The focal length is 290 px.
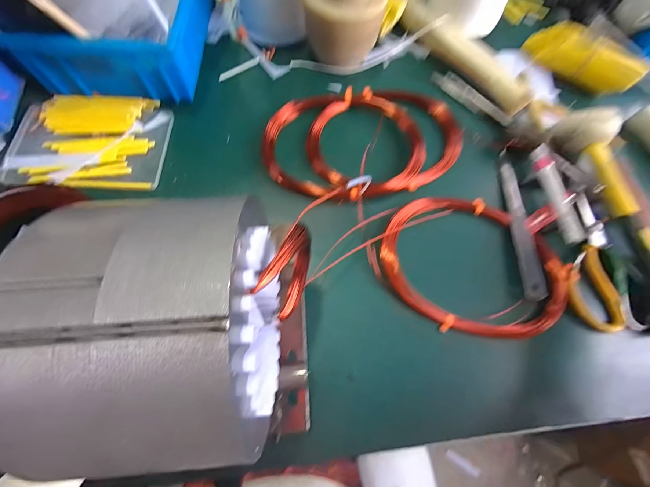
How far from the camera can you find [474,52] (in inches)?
16.50

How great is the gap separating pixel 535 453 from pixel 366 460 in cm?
105.6

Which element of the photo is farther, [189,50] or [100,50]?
[189,50]

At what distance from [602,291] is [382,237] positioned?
10.49 inches

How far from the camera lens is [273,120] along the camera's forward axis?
0.373 metres

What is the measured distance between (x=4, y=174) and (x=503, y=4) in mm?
727

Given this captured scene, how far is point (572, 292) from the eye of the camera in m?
0.325

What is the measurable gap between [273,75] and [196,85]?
0.366ft

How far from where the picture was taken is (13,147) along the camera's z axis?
1.170ft

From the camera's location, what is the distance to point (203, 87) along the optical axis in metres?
0.415

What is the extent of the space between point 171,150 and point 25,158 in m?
0.174

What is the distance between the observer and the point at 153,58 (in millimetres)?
342

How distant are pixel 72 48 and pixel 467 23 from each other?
1.824 ft

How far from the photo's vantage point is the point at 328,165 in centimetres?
38.9

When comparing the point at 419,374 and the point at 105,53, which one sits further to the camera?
the point at 105,53

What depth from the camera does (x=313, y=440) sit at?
274 mm

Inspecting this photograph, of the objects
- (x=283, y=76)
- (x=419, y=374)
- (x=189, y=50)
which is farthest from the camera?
(x=283, y=76)

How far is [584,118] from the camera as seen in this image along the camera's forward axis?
1.185 feet

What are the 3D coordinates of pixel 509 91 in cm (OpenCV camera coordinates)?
(25.9, -21.4, 40.2)

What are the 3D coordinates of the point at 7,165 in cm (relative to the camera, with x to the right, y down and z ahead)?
(-39.1, -9.6, 35.3)

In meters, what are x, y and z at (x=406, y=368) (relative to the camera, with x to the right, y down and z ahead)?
(0.085, 0.132, 0.300)

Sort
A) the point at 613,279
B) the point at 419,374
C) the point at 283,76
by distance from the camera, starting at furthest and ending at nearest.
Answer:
1. the point at 283,76
2. the point at 613,279
3. the point at 419,374

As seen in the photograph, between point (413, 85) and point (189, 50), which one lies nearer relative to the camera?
point (189, 50)
